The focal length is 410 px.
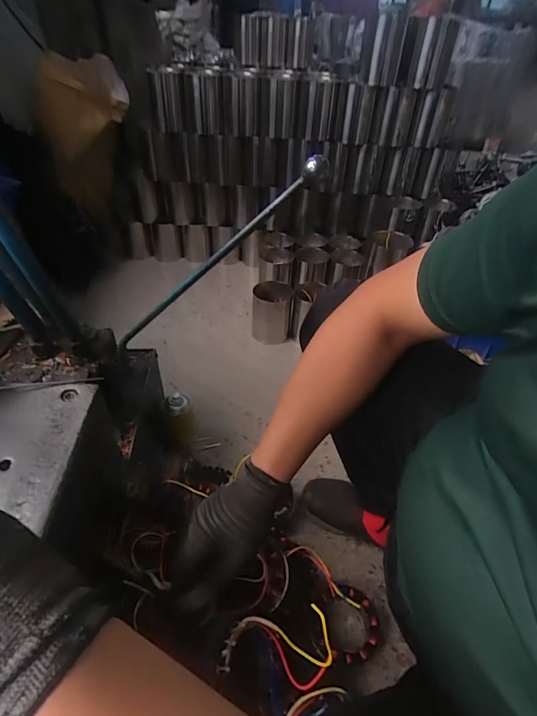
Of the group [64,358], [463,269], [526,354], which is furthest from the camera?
[64,358]

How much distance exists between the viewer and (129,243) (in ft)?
5.407

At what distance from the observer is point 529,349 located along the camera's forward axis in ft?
0.858

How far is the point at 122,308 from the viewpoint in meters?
1.618

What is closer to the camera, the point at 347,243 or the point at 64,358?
the point at 64,358

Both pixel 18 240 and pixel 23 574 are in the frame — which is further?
pixel 18 240

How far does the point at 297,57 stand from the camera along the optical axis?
146.7 cm

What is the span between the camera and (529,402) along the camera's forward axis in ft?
0.841

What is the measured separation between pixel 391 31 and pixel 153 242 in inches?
41.69

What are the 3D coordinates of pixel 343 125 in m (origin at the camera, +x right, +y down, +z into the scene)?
(0.247, -0.765, 1.341)

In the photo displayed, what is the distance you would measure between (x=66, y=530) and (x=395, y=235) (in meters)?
1.061

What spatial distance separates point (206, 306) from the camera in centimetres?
142.6

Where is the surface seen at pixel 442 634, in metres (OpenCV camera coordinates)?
(0.140, 0.223, 0.329)

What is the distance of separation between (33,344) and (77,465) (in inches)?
8.64

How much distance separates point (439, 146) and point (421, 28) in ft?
1.068

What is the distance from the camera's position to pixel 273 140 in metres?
1.328

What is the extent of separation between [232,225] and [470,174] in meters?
1.003

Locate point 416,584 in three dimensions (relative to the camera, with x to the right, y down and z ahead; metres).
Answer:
(0.133, 0.203, 0.366)

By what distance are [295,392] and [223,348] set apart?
815 mm

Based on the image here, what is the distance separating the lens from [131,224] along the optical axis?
5.292ft

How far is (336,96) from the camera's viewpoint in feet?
4.321

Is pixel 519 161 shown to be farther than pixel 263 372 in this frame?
Yes

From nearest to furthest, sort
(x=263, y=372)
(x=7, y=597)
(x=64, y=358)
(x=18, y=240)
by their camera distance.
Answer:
(x=7, y=597), (x=18, y=240), (x=64, y=358), (x=263, y=372)
